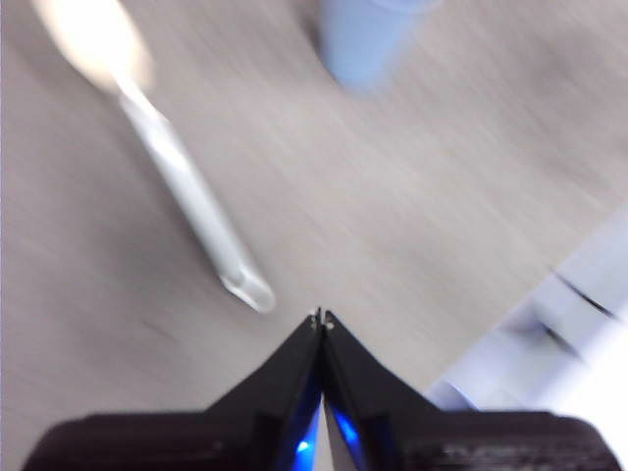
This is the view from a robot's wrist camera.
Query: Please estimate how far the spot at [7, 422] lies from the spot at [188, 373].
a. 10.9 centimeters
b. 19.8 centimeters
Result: a. 10.9 centimeters
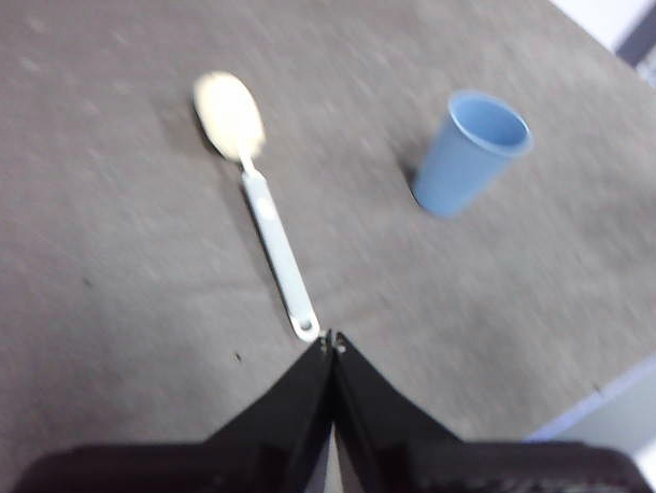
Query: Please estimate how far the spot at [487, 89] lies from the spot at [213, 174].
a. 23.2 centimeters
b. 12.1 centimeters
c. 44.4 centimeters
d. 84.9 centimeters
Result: c. 44.4 centimeters
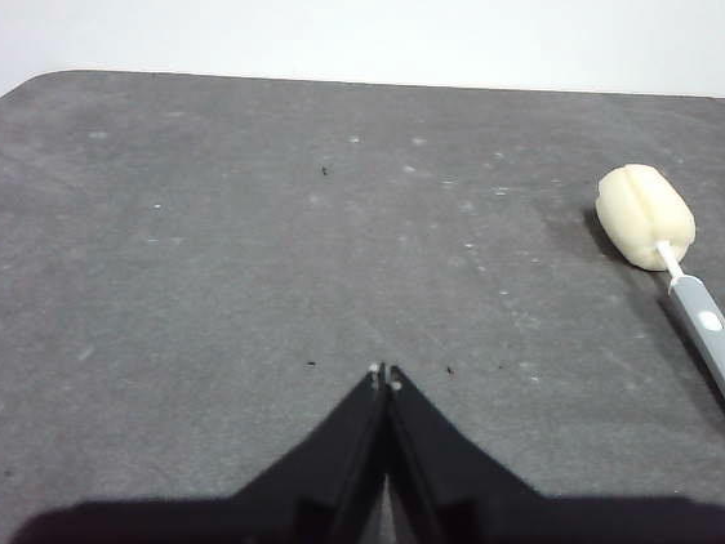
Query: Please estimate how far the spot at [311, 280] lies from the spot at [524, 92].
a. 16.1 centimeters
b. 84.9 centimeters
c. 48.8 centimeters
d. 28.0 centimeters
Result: c. 48.8 centimeters
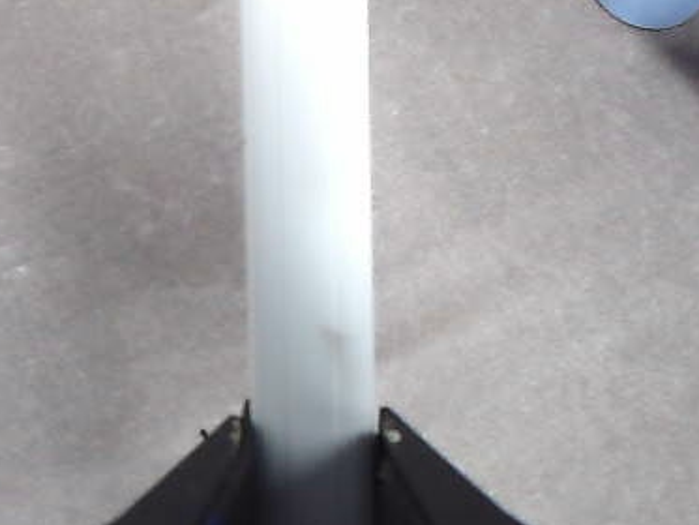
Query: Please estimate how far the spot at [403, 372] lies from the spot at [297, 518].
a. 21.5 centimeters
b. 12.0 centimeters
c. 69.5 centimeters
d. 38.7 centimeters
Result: a. 21.5 centimeters
